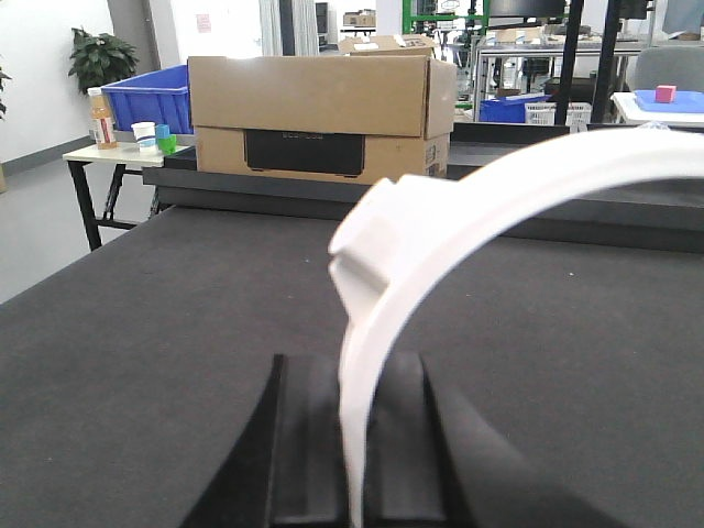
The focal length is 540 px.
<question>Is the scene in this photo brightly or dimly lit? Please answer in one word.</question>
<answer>Brightly</answer>
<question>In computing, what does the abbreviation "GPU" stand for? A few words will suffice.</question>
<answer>Graphics processing unit</answer>
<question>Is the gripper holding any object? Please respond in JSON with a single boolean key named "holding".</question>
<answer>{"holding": false}</answer>
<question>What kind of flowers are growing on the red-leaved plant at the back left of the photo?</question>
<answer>The plant at the back left has green leaves, and no flowers are visible on it.</answer>
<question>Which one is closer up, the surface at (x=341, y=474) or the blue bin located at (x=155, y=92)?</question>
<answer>the surface at (x=341, y=474)</answer>
